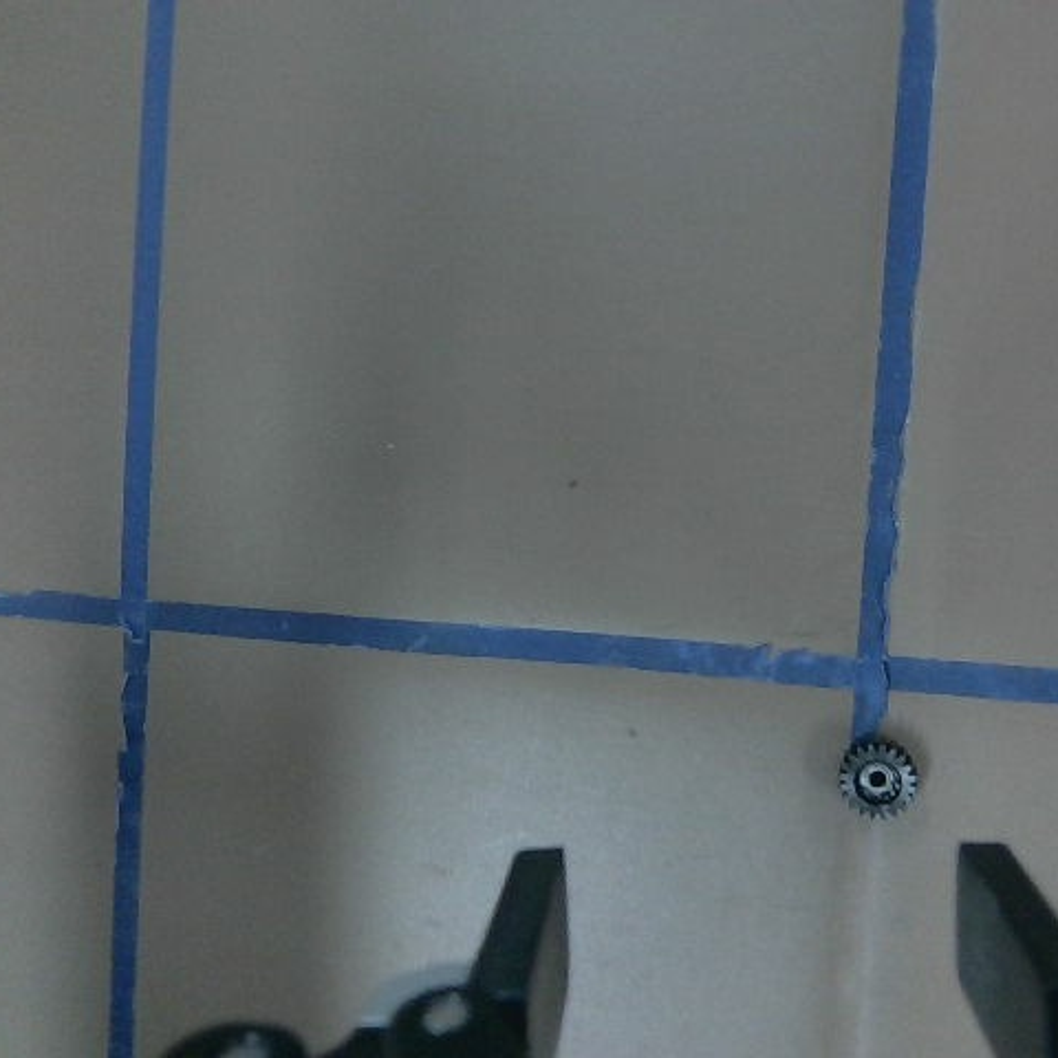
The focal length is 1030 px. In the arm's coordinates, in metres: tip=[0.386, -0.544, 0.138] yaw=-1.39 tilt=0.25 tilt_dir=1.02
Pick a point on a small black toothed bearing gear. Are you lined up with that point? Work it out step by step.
Small black toothed bearing gear: at (878, 770)
Spot straight below the gripper: (818, 750)
Offset right in the picture ~ 0.017 m
Offset up in the picture ~ -0.005 m
Picture right, in the arm's axes = (cos(yaw), sin(yaw)) = (cos(-1.39), sin(-1.39)) = (0.180, -0.984)
Picture up, in the arm's axes = (-sin(yaw), cos(yaw)) = (0.984, 0.180)
Move = offset right * picture right + offset up * picture up = 0.017 * (0.180, -0.984) + (-0.005) * (0.984, 0.180) = (-0.002, -0.018) m
New position = tip + move = (0.386, -0.544) + (-0.002, -0.018) = (0.384, -0.562) m
Distance to move = sqrt((-0.002)**2 + (-0.018)**2) = 0.018 m
Lined up (within 0.02 m)? 0.018 < 0.02, so yes
